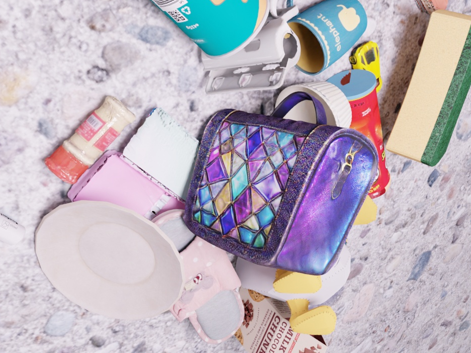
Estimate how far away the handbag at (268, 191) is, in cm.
59.5
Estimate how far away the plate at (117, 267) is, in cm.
57.5
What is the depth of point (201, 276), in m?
0.65
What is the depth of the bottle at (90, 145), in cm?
53.0
